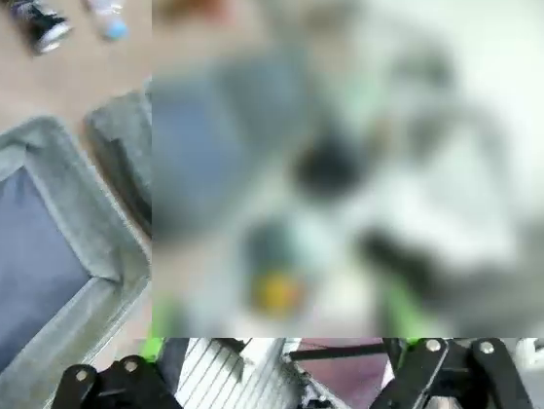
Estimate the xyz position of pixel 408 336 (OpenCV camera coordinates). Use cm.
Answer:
(4.2, 4.0, 9.8)

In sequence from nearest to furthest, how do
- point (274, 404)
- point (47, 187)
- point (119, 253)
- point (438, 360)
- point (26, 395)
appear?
point (438, 360), point (26, 395), point (47, 187), point (119, 253), point (274, 404)

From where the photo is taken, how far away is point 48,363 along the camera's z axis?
292 mm

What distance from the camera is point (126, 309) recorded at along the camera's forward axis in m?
0.34

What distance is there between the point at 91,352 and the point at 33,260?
0.12m

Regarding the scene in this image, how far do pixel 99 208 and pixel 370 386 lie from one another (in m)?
0.92

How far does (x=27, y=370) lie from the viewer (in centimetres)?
27.0

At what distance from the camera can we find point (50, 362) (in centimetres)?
29.4

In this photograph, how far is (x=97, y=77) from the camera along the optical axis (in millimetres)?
451

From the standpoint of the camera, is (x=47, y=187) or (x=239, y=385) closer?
(x=47, y=187)

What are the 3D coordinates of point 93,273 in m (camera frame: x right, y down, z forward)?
(-0.209, 0.081, 0.374)

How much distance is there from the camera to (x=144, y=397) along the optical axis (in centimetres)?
8.1

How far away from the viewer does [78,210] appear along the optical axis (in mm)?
371

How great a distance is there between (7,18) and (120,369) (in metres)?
0.49

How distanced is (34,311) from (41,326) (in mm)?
18

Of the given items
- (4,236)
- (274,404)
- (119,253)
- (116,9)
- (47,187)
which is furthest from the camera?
(274,404)

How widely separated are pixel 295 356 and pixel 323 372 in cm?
16.3

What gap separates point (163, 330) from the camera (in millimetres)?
110

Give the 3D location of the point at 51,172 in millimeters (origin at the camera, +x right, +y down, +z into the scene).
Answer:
(-254, -36, 351)

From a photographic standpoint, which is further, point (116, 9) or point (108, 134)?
point (116, 9)

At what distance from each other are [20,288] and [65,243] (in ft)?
0.26

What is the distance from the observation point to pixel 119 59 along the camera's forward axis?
0.49 metres

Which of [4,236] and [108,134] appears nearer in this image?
[4,236]
